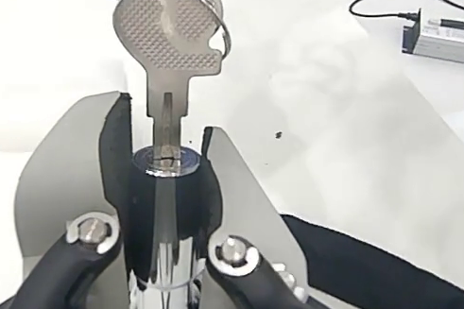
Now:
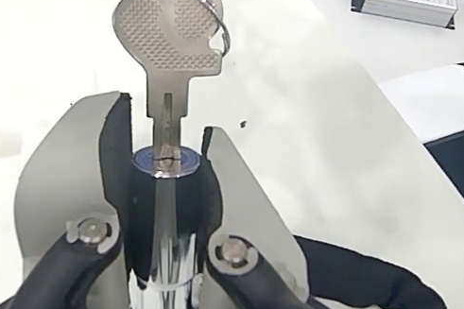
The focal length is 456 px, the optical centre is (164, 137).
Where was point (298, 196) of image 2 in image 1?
[341, 213]
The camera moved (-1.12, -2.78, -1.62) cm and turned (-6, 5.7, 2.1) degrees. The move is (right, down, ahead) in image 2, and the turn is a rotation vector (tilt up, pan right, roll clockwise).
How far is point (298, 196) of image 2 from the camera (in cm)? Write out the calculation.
In image 1: (341, 213)
Lens distortion: small
With the camera's turn undone = (341, 213) rotated by (6, -5.7, -2.1) degrees = (291, 157)
Disparity in y = 157 - 196 = -39 px
Pixels from centre = 157 - 137 = 20 px
Depth = (focal length * move down - pixels from centre * move ahead) / disparity = (456 * (-2.78) - 20 * (-1.62)) / (-39) = (-1267.68 - (-32.4)) / (-39) = -1235.28 / (-39) = 31.7 cm
